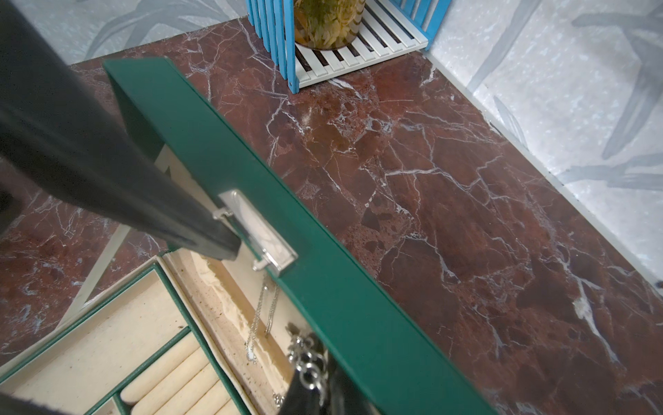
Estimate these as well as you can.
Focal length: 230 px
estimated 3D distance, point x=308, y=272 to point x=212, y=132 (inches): 2.7
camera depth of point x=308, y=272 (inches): 2.9
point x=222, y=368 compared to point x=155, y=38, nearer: point x=222, y=368
